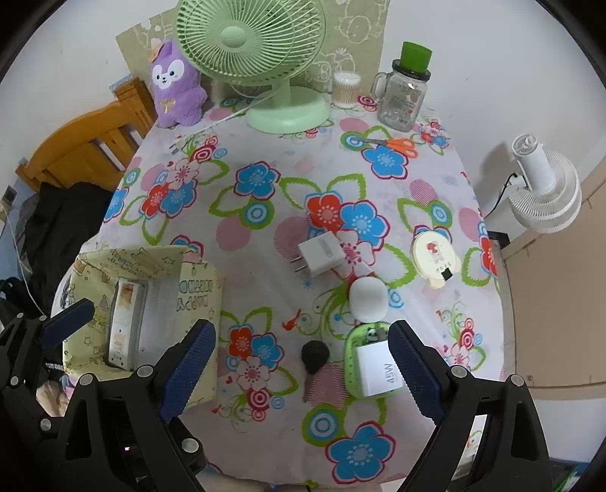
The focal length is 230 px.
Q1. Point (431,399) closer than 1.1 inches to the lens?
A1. no

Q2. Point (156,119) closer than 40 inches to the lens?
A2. yes

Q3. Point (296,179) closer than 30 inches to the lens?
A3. yes

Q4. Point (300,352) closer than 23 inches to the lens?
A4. yes

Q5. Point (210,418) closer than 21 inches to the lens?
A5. yes

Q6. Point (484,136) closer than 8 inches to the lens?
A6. no

